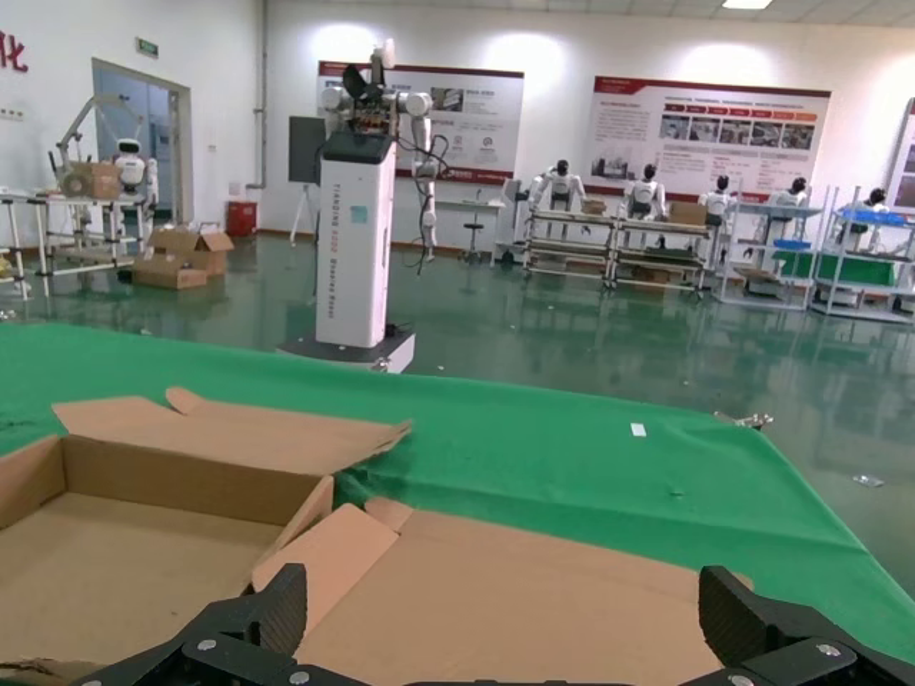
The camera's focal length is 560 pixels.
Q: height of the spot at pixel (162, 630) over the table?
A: Measured up from the table, the spot at pixel (162, 630) is at 0.0 cm.
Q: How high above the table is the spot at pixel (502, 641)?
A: The spot at pixel (502, 641) is 2.2 cm above the table.
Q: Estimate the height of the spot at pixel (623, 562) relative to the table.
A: The spot at pixel (623, 562) is 0.0 cm above the table.
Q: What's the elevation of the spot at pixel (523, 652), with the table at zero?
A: Relative to the table, the height of the spot at pixel (523, 652) is 2.4 cm.
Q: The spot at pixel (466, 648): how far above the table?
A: Measured up from the table, the spot at pixel (466, 648) is at 2.6 cm.
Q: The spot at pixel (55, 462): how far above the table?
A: Measured up from the table, the spot at pixel (55, 462) is at 3.2 cm.
